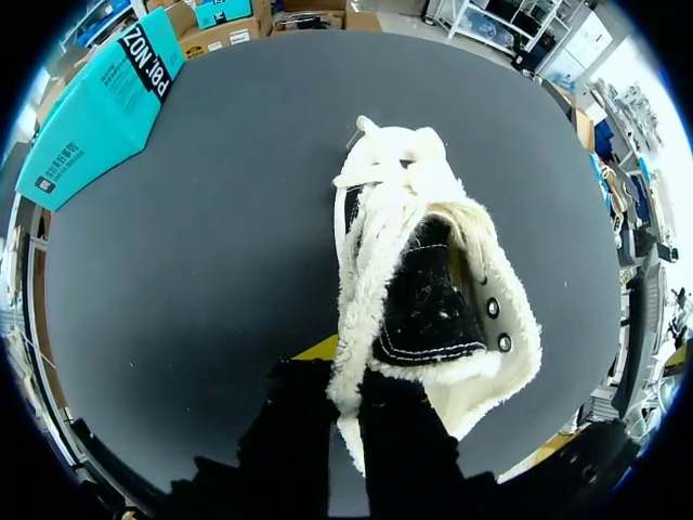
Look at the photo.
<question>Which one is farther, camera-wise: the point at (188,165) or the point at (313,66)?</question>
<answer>point at (313,66)</answer>
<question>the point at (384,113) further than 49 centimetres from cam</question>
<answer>No</answer>
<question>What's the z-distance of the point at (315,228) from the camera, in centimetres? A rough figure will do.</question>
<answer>17</answer>
